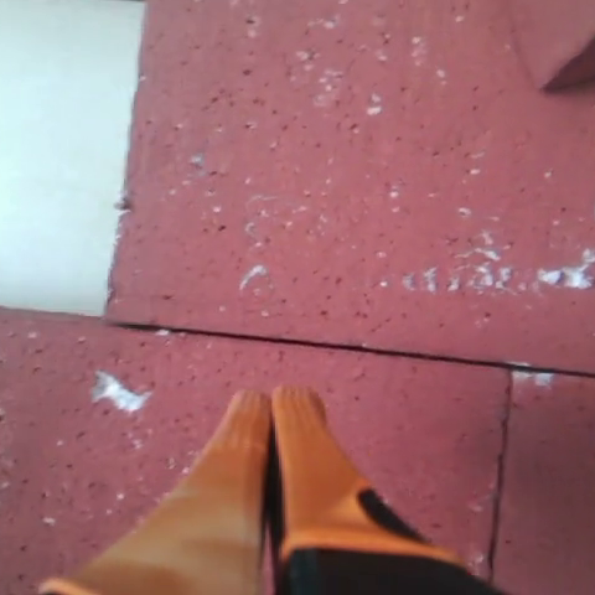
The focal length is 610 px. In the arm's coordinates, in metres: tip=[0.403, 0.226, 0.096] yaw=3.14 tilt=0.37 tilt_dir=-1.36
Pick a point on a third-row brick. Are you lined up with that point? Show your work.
Third-row brick: at (32, 471)
Going straight down, the gripper lands at: (288, 377)
Offset right in the image ≈ -0.077 m
Offset up in the image ≈ -0.029 m
Image right, in the arm's axes = (cos(yaw), sin(yaw)) = (cos(3.14), sin(3.14)) = (-1.000, 0.002)
Image up, in the arm's axes = (-sin(yaw), cos(yaw)) = (-0.002, -1.000)
Move = offset right · image right + offset up · image up = -0.077 · (-1.000, 0.002) + (-0.029) · (-0.002, -1.000) = (0.077, 0.029) m
New position = tip + move = (0.403, 0.226) + (0.077, 0.029) = (0.480, 0.255) m
Distance to move = √(0.077² + 0.029²) = 0.082 m
Lined up (within 0.02 m)? 0.082 ≥ 0.02, so no
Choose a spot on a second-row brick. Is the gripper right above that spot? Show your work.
Second-row brick: at (378, 163)
Going straight down, the gripper lands at: (288, 377)
Offset right in the image ≈ 0.026 m
Offset up in the image ≈ 0.066 m
Image right, in the arm's axes = (cos(yaw), sin(yaw)) = (cos(3.14), sin(3.14)) = (-1.000, 0.002)
Image up, in the arm's axes = (-sin(yaw), cos(yaw)) = (-0.002, -1.000)
Move = offset right · image right + offset up · image up = 0.026 · (-1.000, 0.002) + 0.066 · (-0.002, -1.000) = (-0.026, -0.066) m
New position = tip + move = (0.403, 0.226) + (-0.026, -0.066) = (0.377, 0.160) m
Distance to move = √((-0.026)² + (-0.066)²) = 0.071 m
Lined up (within 0.02 m)? 0.071 ≥ 0.02, so no
